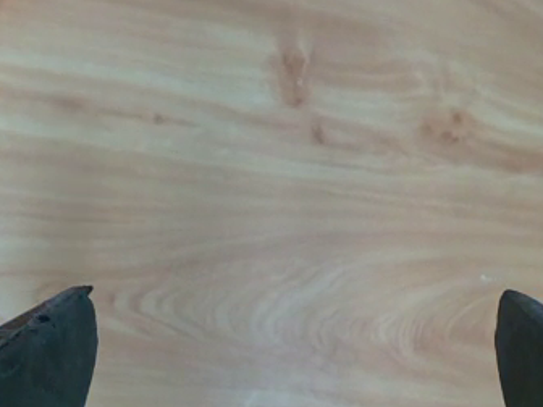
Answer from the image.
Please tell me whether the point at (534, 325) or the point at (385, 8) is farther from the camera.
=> point at (385, 8)
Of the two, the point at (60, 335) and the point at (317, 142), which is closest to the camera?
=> point at (60, 335)
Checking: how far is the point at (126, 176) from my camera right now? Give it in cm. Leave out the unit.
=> 31
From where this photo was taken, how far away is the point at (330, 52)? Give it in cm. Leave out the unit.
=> 34
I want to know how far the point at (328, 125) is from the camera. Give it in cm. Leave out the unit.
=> 34
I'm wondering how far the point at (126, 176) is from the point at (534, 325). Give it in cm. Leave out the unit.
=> 22
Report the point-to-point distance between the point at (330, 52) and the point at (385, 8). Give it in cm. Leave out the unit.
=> 4
